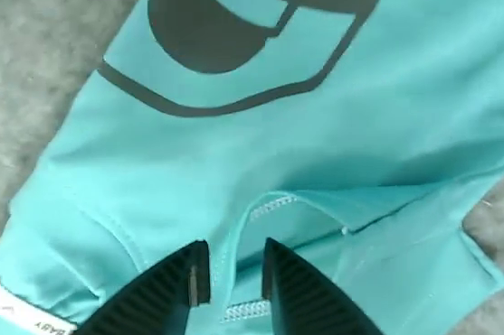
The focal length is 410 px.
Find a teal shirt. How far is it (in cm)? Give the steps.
Location: (309, 149)
Opposite edges: (24, 184), (494, 184)
Size in pixels = 494 - 24 = 470 px
Physical size ≈ 17.3 cm
Distance = focal length · physical size / size in pixels = 410 · 17.3 / 470 = 15.1 cm
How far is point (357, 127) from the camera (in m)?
0.149
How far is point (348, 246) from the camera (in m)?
0.161
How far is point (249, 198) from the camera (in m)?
0.156
